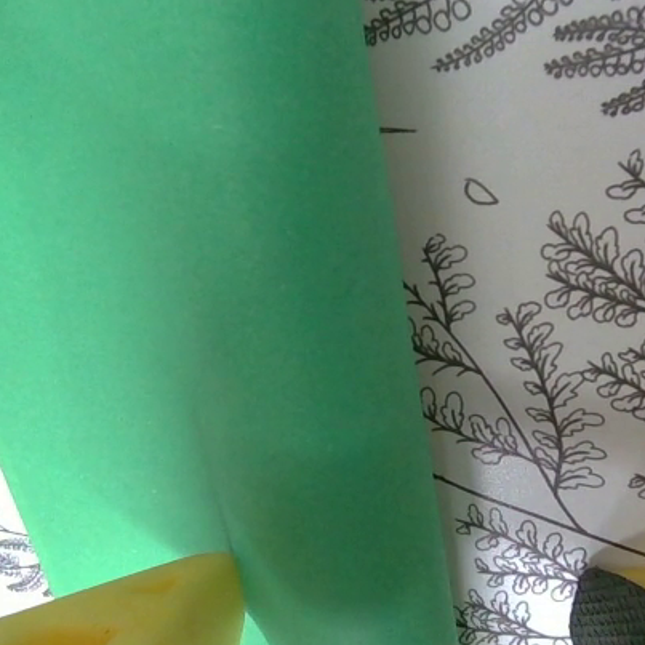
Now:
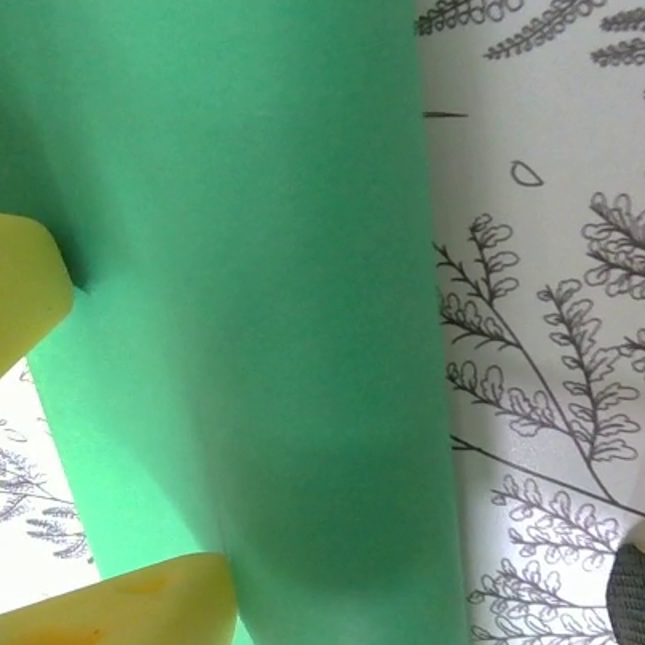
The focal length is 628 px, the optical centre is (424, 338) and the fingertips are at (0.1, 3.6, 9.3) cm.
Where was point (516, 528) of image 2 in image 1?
[482, 558]
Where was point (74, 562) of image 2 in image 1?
[29, 595]
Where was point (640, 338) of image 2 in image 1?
[605, 362]
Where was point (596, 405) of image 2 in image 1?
[560, 432]
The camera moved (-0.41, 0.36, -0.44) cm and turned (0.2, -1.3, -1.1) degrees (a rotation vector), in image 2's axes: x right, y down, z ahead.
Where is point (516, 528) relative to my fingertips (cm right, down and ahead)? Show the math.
Match in image 1: (482, 558)
Lens distortion: small
Without the rotation = (482, 558) rotated by (-0.2, 1.3, 1.1) degrees = (492, 562)
Shift in y = 562 - 528 = 34 px
Pixels from centre = 562 - 338 = 224 px
Depth = (focal length · move down - pixels from centre · move ahead) / shift = (628 · 0.36 - 224 · (-0.44)) / 34 = (226.08 - (-98.56)) / 34 = 324.64 / 34 = 9.5 cm
Right of the camera = (x - centre x) · depth / focal length = (516 - 424) · 9.5 / 628 = 1.4 cm
Down from the camera = (y - centre y) · depth / focal length = (528 - 338) · 9.5 / 628 = 2.9 cm
Offset = (right, down, depth) - fingertips = (1.4, 2.9, 9.5) - (0.1, 3.6, 9.3) = (1.3, -0.7, 0.2) cm
Would closing now pinch that exact spot? yes
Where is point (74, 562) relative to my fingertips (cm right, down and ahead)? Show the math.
Match in image 1: (29, 595)
Lens distortion: small
Without the rotation = (29, 595) rotated by (-0.2, 1.3, 1.1) degrees = (43, 587)
Shift in x = 43 - 74 = -31 px
Pixels from centre = 43 - 424 = -381 px
Depth = (focal length · move right - pixels from centre · move ahead) / shift = (628 · (-0.41) - (-381) · (-0.44)) / (-31) = (-257.48 - 167.64) / (-31) = -425.12 / (-31) = 13.7 cm
Right of the camera = (x - centre x) · depth / focal length = (74 - 424) · 13.7 / 628 = -7.6 cm
Down from the camera = (y - centre y) · depth / focal length = (562 - 338) · 13.7 / 628 = 4.9 cm
Offset = (right, down, depth) - fingertips = (-7.6, 4.9, 13.7) - (0.1, 3.6, 9.3) = (-7.7, 1.3, 4.4) cm
Would closing now pinch that exact spot? no
